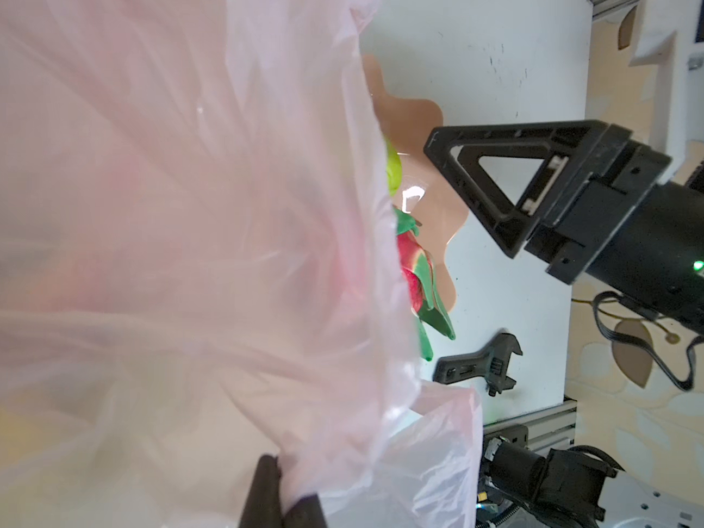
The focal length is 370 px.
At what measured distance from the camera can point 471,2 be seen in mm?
522

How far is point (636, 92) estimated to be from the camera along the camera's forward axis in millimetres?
796

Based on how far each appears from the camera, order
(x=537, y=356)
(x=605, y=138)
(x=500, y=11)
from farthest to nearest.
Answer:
(x=537, y=356) → (x=500, y=11) → (x=605, y=138)

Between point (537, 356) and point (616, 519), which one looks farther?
point (537, 356)

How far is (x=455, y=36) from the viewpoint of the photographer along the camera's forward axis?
1.645 ft

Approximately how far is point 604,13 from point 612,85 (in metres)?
0.132

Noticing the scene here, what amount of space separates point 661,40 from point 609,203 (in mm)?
76

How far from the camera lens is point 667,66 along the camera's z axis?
7.85 inches

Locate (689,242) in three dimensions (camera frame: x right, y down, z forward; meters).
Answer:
(0.148, -0.009, 0.195)

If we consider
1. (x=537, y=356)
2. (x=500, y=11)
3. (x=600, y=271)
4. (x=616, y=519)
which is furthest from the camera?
(x=537, y=356)

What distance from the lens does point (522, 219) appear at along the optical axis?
197mm

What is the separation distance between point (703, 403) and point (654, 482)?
0.501 ft

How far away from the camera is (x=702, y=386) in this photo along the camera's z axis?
702 mm

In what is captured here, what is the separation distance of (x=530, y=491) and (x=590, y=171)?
1.451 ft

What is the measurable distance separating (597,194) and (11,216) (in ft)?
1.029

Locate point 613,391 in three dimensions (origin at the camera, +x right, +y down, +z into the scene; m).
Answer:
(0.474, 0.223, 0.776)

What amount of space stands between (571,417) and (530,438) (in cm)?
16.5

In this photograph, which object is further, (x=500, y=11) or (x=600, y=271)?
(x=500, y=11)

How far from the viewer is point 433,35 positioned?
1.549ft

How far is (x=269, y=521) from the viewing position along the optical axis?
0.224 feet

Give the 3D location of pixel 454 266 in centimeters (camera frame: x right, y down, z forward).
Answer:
(12.9, 0.3, 51.4)

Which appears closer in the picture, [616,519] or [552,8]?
[616,519]

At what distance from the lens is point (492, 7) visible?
558 millimetres
